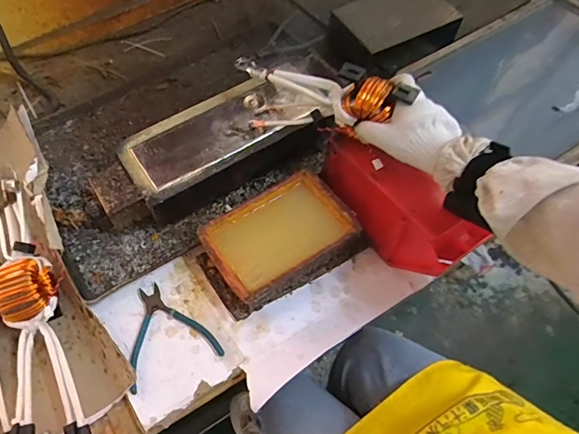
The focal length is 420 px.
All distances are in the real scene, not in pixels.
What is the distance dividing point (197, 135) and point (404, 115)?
310 mm

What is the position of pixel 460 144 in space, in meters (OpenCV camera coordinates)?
(0.184, -0.079, 0.487)

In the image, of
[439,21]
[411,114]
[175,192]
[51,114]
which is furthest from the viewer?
[439,21]

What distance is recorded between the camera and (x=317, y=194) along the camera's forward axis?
2.103 feet

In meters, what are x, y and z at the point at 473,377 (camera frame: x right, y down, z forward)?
(0.252, 0.225, 0.621)

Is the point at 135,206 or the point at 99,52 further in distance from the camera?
the point at 99,52

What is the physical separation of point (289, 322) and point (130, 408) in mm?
242

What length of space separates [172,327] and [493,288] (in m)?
1.38

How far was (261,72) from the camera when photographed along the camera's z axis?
0.63m

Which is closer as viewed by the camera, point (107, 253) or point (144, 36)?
point (107, 253)

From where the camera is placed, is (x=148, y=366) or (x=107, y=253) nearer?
(x=148, y=366)

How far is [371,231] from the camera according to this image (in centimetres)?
65.6

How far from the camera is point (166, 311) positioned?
1.923ft

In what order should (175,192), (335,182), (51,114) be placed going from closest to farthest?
1. (175,192)
2. (335,182)
3. (51,114)

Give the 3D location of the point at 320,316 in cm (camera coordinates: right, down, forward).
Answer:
(4.0, 13.9, 59.7)

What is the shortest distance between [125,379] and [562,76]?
1.25 m

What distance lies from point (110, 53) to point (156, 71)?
143 mm

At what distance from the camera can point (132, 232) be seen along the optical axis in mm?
652

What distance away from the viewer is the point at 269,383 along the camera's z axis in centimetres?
53.3

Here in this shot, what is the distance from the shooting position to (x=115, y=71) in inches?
34.13

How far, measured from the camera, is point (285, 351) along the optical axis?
563mm

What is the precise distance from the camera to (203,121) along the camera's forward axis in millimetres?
670

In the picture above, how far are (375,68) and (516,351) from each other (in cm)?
109.9
